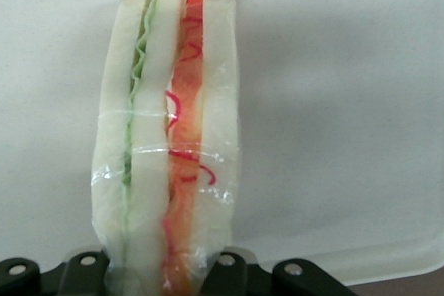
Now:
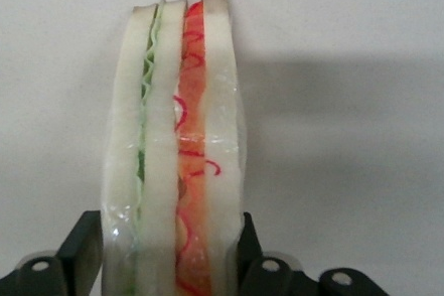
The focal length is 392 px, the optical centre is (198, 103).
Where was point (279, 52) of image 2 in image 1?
out of view
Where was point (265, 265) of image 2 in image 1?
on the gripper
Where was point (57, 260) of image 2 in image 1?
on the gripper
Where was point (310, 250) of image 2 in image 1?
[266, 183]
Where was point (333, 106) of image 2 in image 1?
[258, 40]
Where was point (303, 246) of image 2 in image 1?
[258, 181]
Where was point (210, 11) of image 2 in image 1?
moved
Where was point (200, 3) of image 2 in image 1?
moved
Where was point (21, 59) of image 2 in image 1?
out of view
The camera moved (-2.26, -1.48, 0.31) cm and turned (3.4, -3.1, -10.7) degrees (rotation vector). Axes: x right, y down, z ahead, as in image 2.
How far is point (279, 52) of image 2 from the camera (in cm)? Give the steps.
In image 1: out of view, so can't triangulate
Depth by eye ≈ 19.5 cm
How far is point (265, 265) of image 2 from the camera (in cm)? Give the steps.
In image 1: it moves with the camera, so can't triangulate
Depth by eye ≈ 11.4 cm
